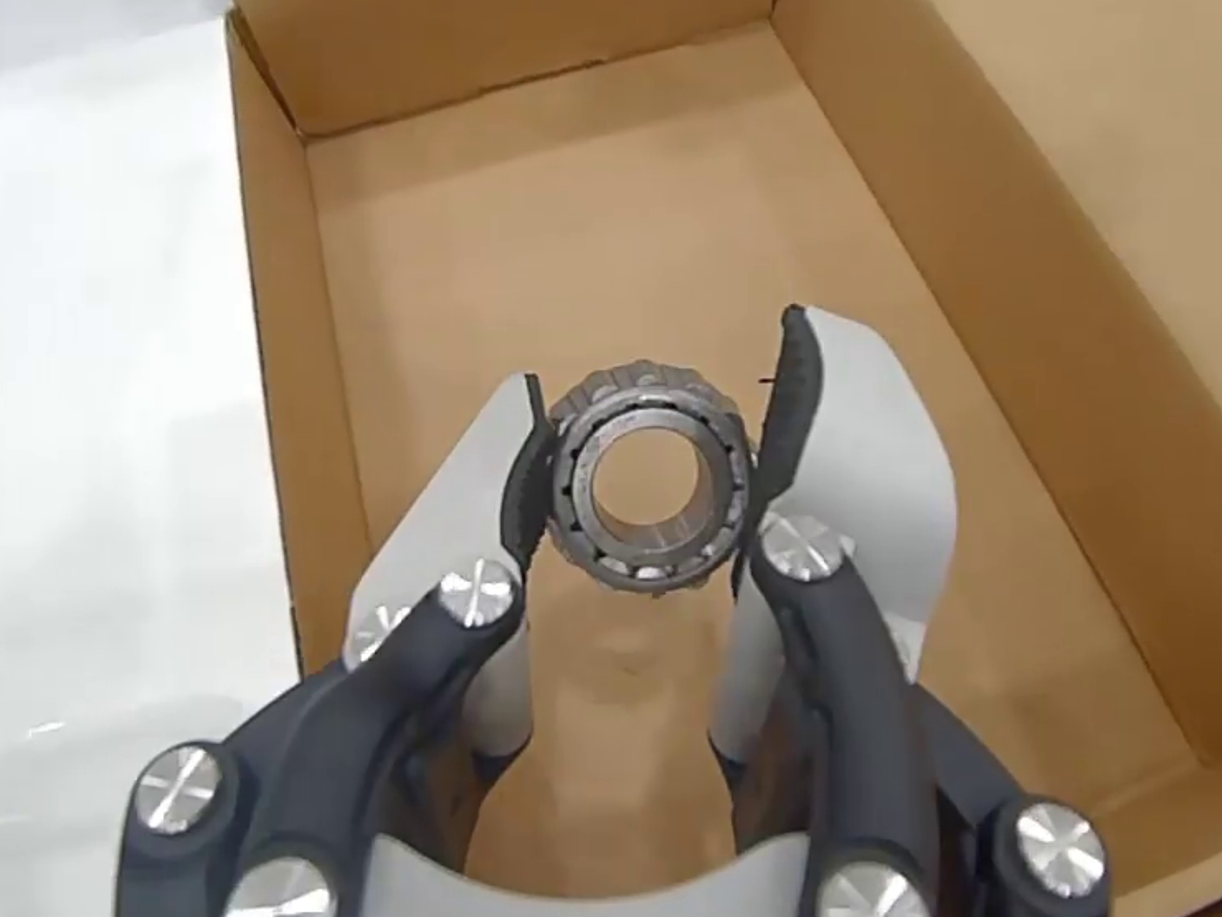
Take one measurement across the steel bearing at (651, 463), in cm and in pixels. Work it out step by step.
Real size ≈ 3.5 cm
Edges: (648, 593), (655, 362)
Apparent size = √((655 − 648)² + (593 − 362)²) = 231 px
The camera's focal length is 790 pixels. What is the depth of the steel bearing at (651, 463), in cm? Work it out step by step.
Depth = focal length × real size / apparent size = 790 × 3.5 / 231 = 12.0 cm
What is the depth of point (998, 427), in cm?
23.9
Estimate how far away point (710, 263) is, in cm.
27.3
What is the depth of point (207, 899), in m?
0.065
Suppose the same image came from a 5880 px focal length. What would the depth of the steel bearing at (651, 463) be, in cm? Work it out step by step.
Depth = focal length × real size / apparent size = 5880 × 3.5 / 231 = 89.1 cm
